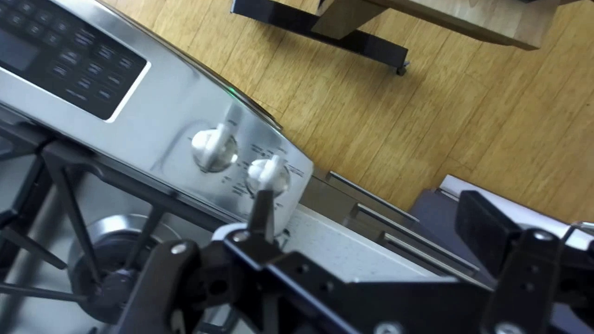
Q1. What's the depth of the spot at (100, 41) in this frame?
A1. around 37.1 centimeters

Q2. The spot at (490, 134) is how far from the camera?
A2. around 141.7 centimeters

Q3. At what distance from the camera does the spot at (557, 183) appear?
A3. around 149.5 centimeters

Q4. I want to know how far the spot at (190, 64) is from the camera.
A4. around 39.3 centimeters

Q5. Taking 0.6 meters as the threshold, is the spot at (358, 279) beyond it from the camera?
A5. no

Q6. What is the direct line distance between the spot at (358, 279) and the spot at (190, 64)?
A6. around 34.6 centimeters

